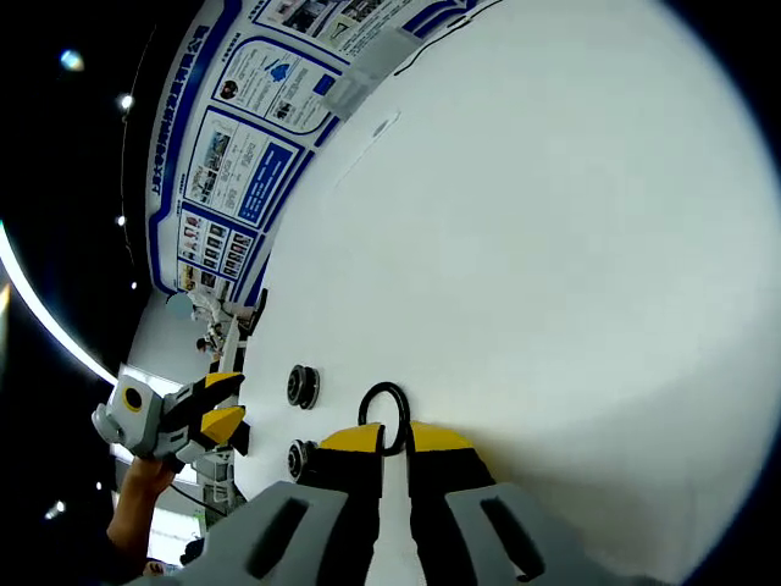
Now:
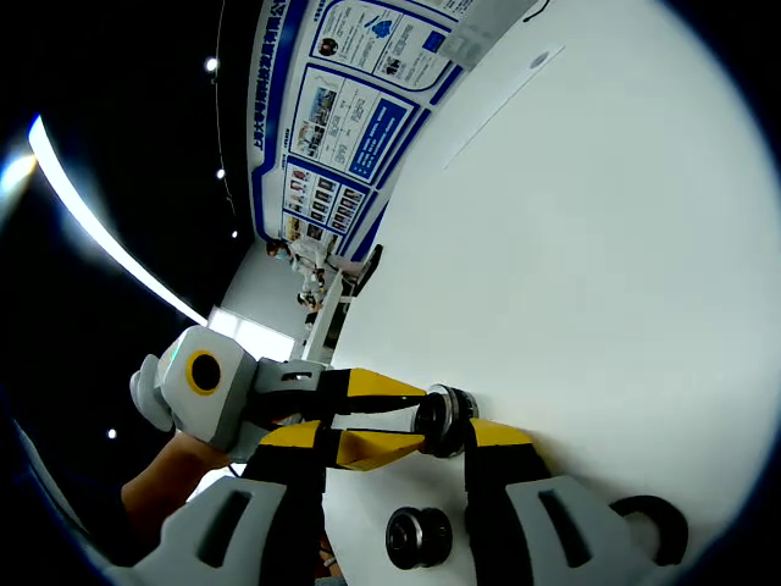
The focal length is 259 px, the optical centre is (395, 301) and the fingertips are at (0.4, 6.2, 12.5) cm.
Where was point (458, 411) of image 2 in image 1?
[306, 378]
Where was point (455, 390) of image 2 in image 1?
[307, 367]
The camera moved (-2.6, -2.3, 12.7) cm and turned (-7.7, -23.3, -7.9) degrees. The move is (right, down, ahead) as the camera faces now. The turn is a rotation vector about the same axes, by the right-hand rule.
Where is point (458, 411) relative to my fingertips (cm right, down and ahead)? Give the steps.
In image 1: (306, 378)
Lens distortion: small
With the camera's turn undone = (306, 378) rotated by (7.7, 23.3, 7.9) degrees = (409, 333)
Disparity in y = 333 - 411 = -78 px
Pixels from centre = 333 - 301 = 32 px
Depth = (focal length * move down - pixels from centre * move ahead) / disparity = (259 * (-2.3) - 32 * 12.7) / (-78) = (-595.7 - 406.4) / (-78) = -1002.1 / (-78) = 12.8 cm
Right of the camera ~ 3.4 cm
Down from the camera ~ 5.9 cm
Offset = (right, down, depth) - fingertips = (3.4, 5.9, 12.8) - (0.4, 6.2, 12.5) = (3.0, -0.3, 0.3) cm
Between the fingers? maybe
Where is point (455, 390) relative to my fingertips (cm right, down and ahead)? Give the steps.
In image 1: (307, 367)
Lens distortion: small
With the camera's turn undone = (307, 367) rotated by (7.7, 23.3, 7.9) degrees = (411, 323)
Disparity in y = 323 - 390 = -67 px
Pixels from centre = 323 - 301 = 22 px
Depth = (focal length * move down - pixels from centre * move ahead) / disparity = (259 * (-2.3) - 22 * 12.7) / (-67) = (-595.7 - 279.4) / (-67) = -875.1 / (-67) = 13.1 cm
Right of the camera ~ 3.3 cm
Down from the camera ~ 4.8 cm
Offset = (right, down, depth) - fingertips = (3.3, 4.8, 13.1) - (0.4, 6.2, 12.5) = (2.9, -1.4, 0.6) cm
Between the fingers? maybe
